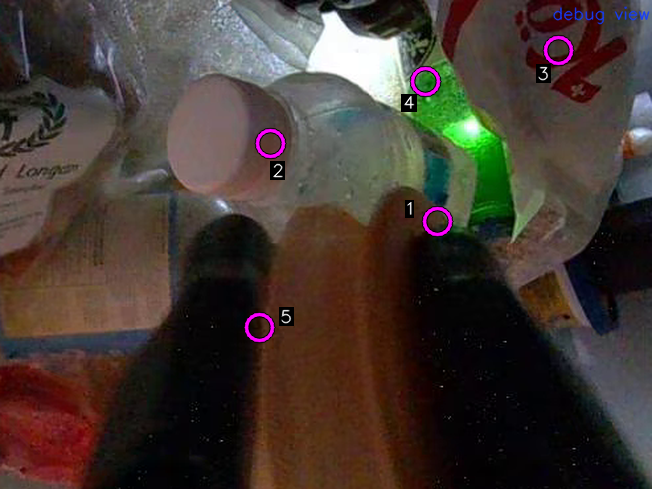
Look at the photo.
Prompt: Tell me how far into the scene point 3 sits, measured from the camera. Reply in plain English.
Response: Looks like 0.231 m.

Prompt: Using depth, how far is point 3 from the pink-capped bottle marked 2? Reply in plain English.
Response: I'd say 0.166 m.

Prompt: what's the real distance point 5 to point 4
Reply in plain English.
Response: It comes to 0.273 m.

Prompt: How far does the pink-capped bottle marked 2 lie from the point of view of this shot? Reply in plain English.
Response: 0.126 m from the camera.

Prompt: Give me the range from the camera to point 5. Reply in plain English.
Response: Roughly 0.083 m from the viewpoint.

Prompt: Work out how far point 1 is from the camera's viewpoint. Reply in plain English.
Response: 0.113 m.

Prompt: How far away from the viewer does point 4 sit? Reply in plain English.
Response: Approximately 0.322 m.

